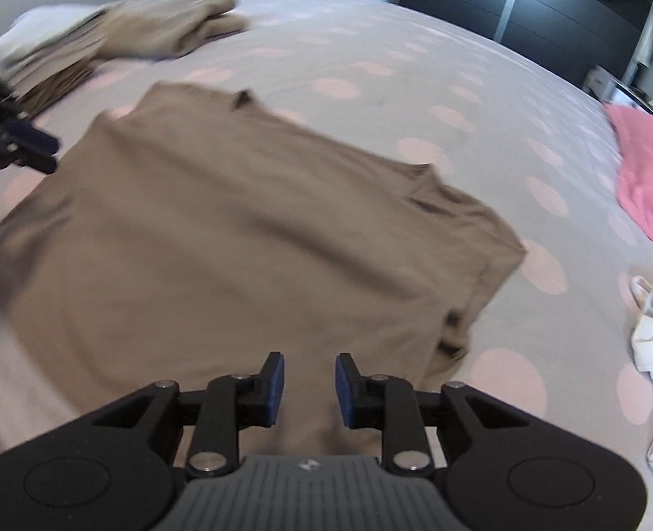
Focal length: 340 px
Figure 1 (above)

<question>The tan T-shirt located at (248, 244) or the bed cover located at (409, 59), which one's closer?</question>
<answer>In the comparison between the bed cover located at (409, 59) and the tan T-shirt located at (248, 244), the closer to the camera is the tan T-shirt.</answer>
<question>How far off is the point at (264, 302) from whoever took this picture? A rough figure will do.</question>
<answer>The distance from the camera to the point at (264, 302) is 23cm.</answer>
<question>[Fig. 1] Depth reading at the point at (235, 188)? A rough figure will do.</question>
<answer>The point at (235, 188) sits 29cm from the camera.</answer>
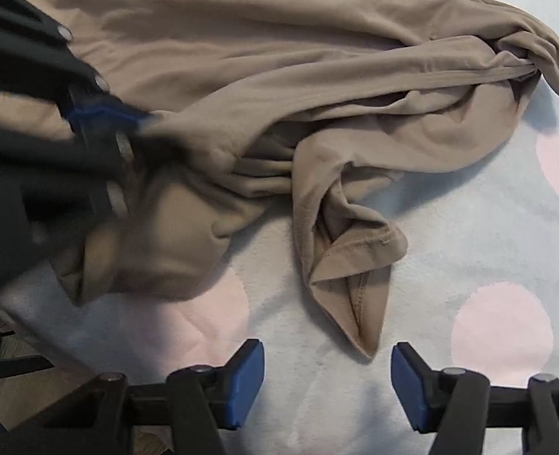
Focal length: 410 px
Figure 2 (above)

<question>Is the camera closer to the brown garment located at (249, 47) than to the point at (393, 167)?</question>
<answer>Nope.</answer>
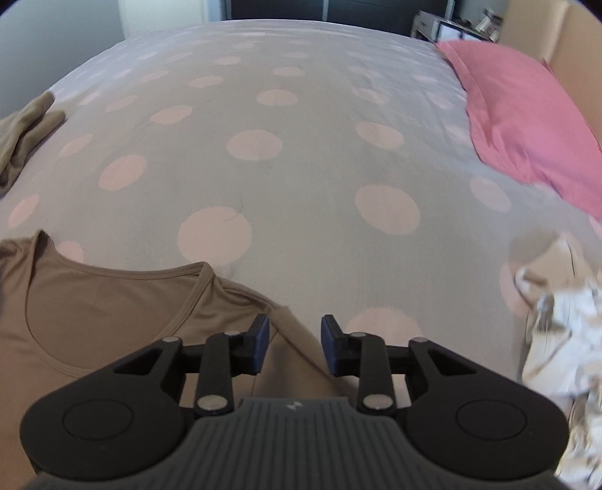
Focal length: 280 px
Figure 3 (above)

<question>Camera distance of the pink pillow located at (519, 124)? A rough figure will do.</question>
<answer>Measured from the camera, the pink pillow located at (519, 124) is 36cm away.</answer>
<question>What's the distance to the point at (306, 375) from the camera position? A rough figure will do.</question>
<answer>The distance from the camera to the point at (306, 375) comes out to 18cm.</answer>
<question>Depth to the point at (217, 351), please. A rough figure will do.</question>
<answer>Looking through the camera, the point at (217, 351) is about 8cm away.</answer>
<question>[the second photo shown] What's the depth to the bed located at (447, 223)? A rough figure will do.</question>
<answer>The bed located at (447, 223) lies at roughly 24cm from the camera.</answer>
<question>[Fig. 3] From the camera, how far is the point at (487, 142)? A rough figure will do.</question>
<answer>The point at (487, 142) sits 39cm from the camera.</answer>
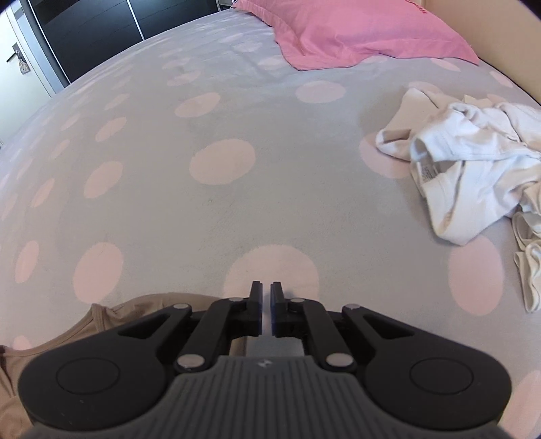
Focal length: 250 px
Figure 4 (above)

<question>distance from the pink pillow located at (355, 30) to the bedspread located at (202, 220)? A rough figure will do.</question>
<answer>The actual distance between the pink pillow located at (355, 30) and the bedspread located at (202, 220) is close to 44cm.</answer>
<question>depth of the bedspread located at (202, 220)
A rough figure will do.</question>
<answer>The depth at the bedspread located at (202, 220) is 23cm.</answer>
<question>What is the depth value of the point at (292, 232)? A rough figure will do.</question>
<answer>The distance between the lens and the point at (292, 232) is 21cm.</answer>
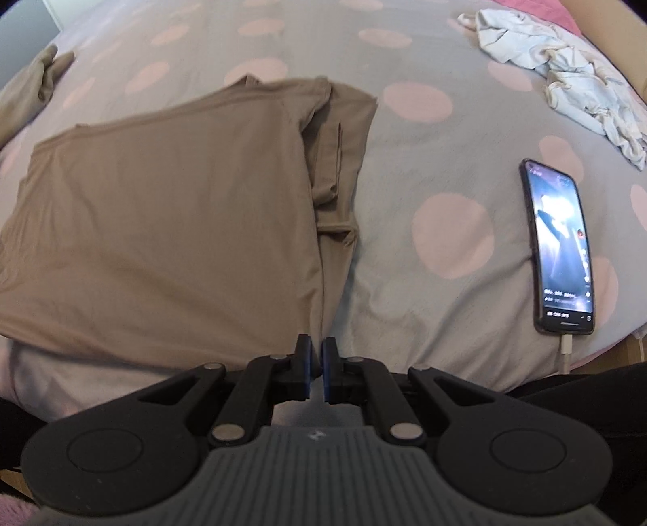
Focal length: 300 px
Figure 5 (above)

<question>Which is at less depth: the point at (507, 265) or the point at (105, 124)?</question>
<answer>From the camera's viewpoint, the closer of the point at (507, 265) and the point at (105, 124) is the point at (507, 265).</answer>
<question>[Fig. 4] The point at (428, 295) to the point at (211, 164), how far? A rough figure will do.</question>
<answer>The Euclidean distance from the point at (428, 295) to the point at (211, 164) measures 24cm.</answer>
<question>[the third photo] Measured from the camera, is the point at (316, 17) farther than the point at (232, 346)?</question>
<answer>Yep.</answer>
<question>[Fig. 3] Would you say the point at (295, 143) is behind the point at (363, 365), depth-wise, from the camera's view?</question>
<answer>Yep.</answer>
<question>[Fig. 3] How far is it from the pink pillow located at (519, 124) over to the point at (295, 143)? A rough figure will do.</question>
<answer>The pink pillow located at (519, 124) and the point at (295, 143) are 42cm apart.</answer>
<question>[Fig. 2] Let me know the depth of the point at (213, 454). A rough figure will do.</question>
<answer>The point at (213, 454) is at a depth of 6cm.</answer>
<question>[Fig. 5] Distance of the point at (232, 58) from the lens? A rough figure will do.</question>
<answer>The distance from the camera to the point at (232, 58) comes out to 30cm.</answer>
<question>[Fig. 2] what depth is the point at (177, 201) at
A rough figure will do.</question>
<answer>From the lens, the point at (177, 201) is about 20cm away.</answer>
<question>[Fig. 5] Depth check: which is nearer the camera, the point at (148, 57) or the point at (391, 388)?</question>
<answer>Comparing how far the point at (148, 57) and the point at (391, 388) are from the camera, the nearer is the point at (391, 388).</answer>
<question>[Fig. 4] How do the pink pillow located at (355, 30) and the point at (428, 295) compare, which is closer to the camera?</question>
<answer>Between the pink pillow located at (355, 30) and the point at (428, 295), the one that comes first in depth is the point at (428, 295).</answer>
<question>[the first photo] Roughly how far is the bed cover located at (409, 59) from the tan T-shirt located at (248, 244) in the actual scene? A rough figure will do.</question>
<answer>The distance from the bed cover located at (409, 59) to the tan T-shirt located at (248, 244) is 61cm.</answer>
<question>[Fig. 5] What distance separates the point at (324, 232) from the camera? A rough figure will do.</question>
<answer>The picture puts the point at (324, 232) at a depth of 21cm.</answer>
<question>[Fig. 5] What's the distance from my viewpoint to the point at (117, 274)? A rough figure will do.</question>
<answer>Seen from the camera, the point at (117, 274) lies at a depth of 21cm.</answer>
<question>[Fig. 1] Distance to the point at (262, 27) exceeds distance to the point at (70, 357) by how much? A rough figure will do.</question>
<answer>How much farther the point at (262, 27) is than the point at (70, 357) from the camera: 47cm.</answer>
